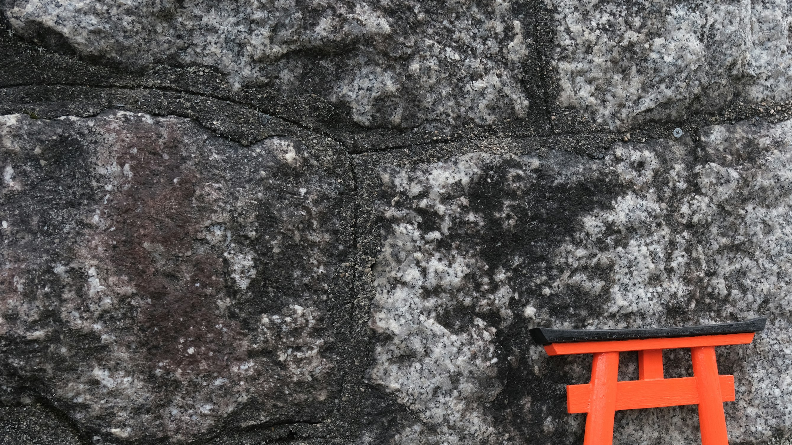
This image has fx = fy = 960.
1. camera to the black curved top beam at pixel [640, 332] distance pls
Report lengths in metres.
The depth is 0.896 metres.
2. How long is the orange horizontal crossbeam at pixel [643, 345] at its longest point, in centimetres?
Roughly 19.3 centimetres at its longest.
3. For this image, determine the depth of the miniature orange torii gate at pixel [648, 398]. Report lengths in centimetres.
Depth: 91.6 centimetres.
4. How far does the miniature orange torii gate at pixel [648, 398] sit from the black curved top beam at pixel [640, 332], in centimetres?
Somewhere around 6.6 centimetres.
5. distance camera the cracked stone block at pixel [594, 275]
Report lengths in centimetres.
90.7 centimetres.
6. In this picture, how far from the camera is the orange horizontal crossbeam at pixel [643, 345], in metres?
Roughly 0.902 metres from the viewpoint.
